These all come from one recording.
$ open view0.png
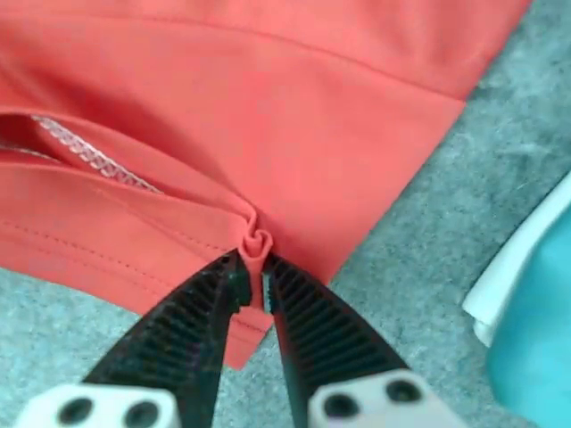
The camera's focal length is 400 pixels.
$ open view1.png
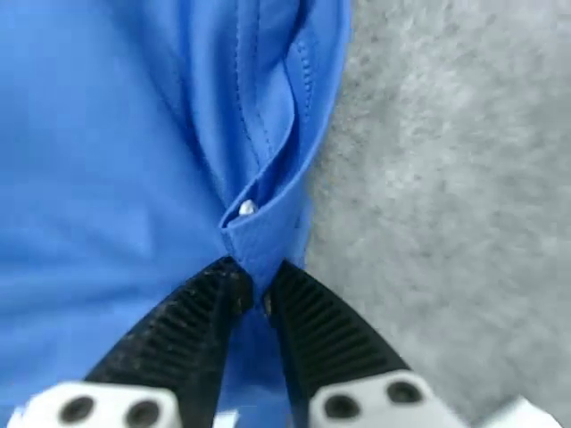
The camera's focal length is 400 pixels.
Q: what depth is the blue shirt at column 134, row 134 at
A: 11.9cm.
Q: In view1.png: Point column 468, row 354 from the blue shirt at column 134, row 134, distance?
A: 15.2cm.
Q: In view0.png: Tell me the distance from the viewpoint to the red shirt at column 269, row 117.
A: 12.3cm.
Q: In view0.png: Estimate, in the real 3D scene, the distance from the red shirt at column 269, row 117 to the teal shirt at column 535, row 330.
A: 9.6cm.
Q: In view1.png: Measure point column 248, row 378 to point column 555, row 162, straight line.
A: 13.1cm.
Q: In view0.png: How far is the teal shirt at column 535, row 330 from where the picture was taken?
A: 11.1cm.
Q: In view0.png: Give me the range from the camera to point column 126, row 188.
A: 12.8cm.
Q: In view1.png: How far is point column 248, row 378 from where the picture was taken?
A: 13.8cm.
